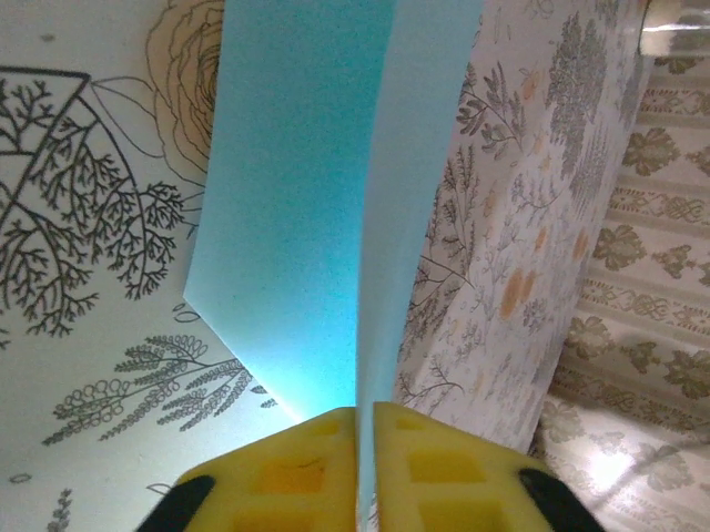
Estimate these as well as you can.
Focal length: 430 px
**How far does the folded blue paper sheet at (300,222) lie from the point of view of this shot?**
9.2 cm.

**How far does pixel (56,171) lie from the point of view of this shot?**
6.8 cm.

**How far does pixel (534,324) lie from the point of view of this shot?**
39.8 cm.

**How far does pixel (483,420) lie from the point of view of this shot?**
34.8 cm.

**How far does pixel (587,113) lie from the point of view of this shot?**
33.9 cm.

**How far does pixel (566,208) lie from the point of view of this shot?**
37.4 cm.

